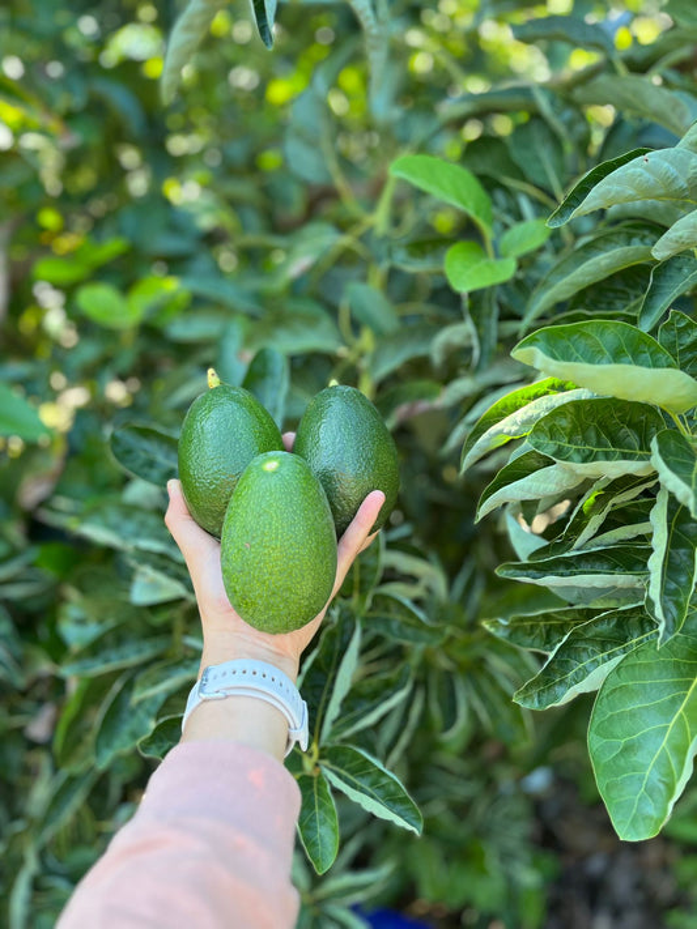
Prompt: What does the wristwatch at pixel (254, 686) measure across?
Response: 68mm wide.

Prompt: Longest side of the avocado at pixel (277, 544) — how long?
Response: Around 112mm long.

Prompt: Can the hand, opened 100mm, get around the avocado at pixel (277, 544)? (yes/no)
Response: yes

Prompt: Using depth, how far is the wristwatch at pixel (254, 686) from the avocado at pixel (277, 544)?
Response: Around 92mm, point to point.

